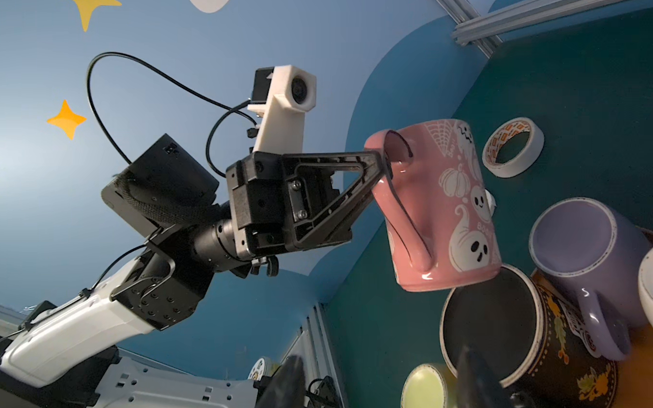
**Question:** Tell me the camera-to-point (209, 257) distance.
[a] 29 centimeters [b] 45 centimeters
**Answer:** a

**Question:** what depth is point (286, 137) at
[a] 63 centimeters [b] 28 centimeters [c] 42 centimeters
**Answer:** b

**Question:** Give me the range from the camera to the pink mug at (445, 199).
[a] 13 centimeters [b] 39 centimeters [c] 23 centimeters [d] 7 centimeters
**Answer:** c

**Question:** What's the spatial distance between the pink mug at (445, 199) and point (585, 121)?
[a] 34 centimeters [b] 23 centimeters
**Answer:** a

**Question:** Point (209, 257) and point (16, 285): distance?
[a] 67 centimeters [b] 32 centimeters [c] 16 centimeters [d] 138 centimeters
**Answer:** a

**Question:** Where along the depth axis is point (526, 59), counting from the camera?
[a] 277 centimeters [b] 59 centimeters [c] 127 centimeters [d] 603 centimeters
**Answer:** b

